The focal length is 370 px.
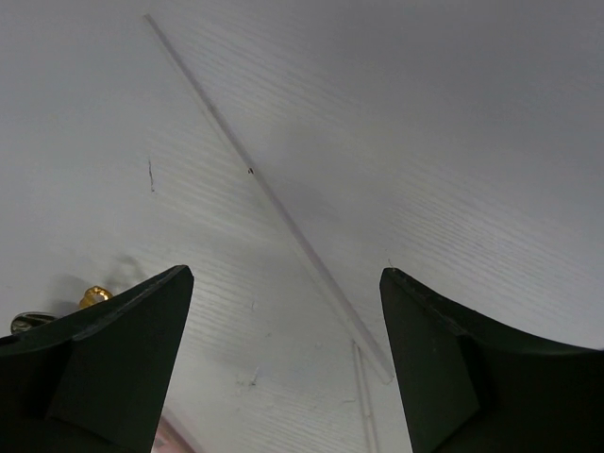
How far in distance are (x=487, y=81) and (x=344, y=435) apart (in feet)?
0.712

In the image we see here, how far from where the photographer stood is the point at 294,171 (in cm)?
18.8

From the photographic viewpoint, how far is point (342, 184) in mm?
190

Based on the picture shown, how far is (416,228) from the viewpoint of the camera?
0.642 ft

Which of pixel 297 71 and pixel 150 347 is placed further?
pixel 297 71

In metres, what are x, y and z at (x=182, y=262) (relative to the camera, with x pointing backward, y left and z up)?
(-0.202, 0.063, -0.017)

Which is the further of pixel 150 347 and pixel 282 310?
pixel 282 310

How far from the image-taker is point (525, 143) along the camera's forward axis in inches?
7.24

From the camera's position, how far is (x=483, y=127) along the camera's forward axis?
18.2 centimetres

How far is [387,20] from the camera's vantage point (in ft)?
0.558

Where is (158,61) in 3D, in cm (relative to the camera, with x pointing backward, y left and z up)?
(-17.6, 6.7, 8.2)

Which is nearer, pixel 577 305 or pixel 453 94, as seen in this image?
pixel 453 94

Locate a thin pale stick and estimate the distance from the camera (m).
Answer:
(274, 203), 0.193 m

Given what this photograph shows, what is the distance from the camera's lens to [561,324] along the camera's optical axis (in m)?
0.209

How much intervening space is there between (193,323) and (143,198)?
7.5 cm

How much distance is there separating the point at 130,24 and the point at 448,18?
149 mm

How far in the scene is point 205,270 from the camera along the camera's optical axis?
0.665 feet

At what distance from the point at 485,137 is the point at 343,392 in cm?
16.3
